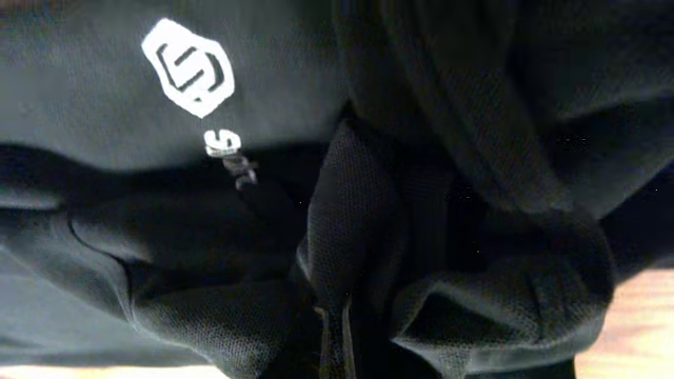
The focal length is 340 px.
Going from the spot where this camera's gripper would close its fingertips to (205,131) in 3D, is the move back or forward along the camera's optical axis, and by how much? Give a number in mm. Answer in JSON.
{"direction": "forward", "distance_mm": 24}

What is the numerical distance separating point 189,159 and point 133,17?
1.98 inches

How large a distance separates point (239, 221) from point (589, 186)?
12.7cm

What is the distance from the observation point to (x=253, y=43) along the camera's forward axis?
0.096 meters

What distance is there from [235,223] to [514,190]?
105 mm

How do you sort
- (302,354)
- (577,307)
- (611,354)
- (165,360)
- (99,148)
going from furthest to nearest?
1. (165,360)
2. (611,354)
3. (99,148)
4. (577,307)
5. (302,354)

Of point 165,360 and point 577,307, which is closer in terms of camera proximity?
point 577,307

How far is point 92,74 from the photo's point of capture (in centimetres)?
10.9

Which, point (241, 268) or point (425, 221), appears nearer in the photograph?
point (425, 221)

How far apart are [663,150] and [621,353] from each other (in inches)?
6.74

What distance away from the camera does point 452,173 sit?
10.7cm

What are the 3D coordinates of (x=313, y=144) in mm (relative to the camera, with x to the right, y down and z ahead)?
(-7, -15, 119)

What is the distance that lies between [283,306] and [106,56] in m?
0.099

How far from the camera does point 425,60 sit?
86mm

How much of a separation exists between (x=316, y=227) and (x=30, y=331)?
305 mm

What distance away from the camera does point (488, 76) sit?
8.7 centimetres

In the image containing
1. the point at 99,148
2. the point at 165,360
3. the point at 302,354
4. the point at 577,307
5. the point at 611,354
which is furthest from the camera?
the point at 165,360

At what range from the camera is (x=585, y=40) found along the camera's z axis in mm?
85

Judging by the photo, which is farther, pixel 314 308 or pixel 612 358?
pixel 612 358

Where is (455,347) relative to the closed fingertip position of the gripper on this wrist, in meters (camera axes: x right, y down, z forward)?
(0.035, 0.011, 0.003)

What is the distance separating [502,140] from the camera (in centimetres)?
9.4

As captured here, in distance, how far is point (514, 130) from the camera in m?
0.093

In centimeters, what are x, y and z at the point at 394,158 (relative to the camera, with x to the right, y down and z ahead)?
(1.9, -0.9, 10.8)

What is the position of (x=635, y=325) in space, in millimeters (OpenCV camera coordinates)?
(162, 74, 182)

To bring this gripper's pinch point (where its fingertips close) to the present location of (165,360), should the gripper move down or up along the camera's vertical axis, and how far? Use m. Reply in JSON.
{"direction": "down", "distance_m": 0.110}

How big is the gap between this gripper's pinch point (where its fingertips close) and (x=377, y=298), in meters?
0.013

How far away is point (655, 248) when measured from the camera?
128mm
